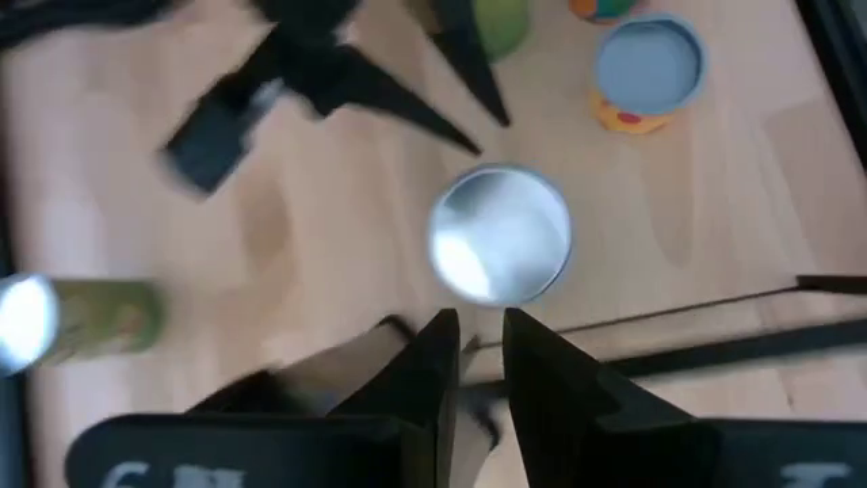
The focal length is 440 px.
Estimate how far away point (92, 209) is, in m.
0.414
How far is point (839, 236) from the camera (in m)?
0.299
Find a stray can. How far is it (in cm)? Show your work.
Pixel: (71, 319)
Opposite edges: (82, 279), (82, 358)
Apparent size = 358 - 279 = 79 px
Physical size ≈ 6.0 cm
Depth = focal length × physical size / apparent size = 440 × 6.0 / 79 = 33.4 cm
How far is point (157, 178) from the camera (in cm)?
40.5
